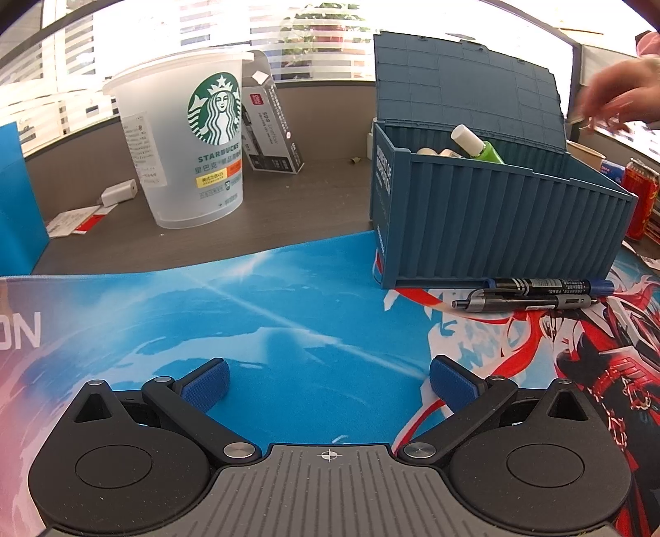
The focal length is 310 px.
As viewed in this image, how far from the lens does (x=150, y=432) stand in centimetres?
6.1

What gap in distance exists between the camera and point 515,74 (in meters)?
0.214

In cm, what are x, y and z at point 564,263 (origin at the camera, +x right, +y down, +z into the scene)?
(18.2, -1.7, 18.8)

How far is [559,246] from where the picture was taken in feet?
0.590

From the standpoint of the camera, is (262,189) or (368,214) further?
(262,189)

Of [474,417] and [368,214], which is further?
[368,214]

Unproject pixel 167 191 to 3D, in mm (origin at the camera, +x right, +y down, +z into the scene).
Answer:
(-162, -93, 266)

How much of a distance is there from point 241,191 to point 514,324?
302 millimetres

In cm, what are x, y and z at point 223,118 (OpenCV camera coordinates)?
(-10.2, -15.9, 24.9)

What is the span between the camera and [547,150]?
229 millimetres

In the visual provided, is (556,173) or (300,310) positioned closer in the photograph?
(300,310)

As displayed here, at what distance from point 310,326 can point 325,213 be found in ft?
0.520

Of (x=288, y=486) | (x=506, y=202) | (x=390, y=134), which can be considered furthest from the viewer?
(x=390, y=134)

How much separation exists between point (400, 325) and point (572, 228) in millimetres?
149

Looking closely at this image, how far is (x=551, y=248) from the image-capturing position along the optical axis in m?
0.181

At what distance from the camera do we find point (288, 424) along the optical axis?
133 millimetres

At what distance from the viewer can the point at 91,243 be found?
28.6 cm

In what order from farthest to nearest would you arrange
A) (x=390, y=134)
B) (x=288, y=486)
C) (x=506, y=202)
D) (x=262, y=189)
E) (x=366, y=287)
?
(x=262, y=189)
(x=390, y=134)
(x=366, y=287)
(x=506, y=202)
(x=288, y=486)

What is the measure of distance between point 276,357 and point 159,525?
0.430 feet

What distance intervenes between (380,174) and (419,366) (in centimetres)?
13.4

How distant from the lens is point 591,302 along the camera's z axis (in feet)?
0.614

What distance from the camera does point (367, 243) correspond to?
0.844 ft

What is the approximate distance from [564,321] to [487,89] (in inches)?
8.59
